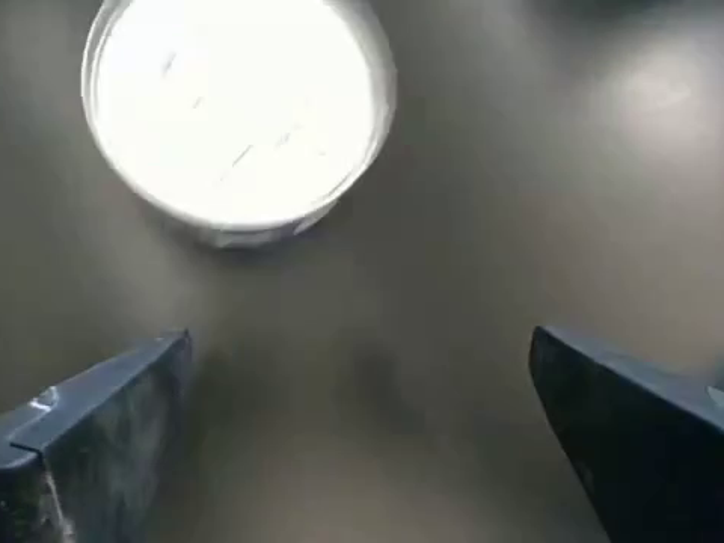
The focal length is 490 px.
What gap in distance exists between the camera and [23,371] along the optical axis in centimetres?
15.1

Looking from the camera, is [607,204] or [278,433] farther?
[607,204]

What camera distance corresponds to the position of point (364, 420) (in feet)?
0.586

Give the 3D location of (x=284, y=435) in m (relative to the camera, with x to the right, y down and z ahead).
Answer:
(-0.027, 0.057, 0.171)

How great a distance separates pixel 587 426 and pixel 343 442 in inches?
4.02

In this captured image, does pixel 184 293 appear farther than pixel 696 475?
Yes

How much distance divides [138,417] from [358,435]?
0.110m

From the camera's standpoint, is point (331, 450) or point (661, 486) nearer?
point (661, 486)

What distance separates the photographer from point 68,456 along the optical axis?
60mm

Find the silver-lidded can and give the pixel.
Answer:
[240, 112]

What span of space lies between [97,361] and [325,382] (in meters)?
0.078

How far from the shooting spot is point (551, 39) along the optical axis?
0.226 meters

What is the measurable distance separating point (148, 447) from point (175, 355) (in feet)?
0.059

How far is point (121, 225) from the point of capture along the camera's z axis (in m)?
0.166

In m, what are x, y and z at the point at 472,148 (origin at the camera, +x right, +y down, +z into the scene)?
(0.046, -0.051, 0.207)

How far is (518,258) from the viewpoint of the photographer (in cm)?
20.5

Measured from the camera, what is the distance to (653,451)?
0.077 m

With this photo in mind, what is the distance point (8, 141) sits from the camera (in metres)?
0.159
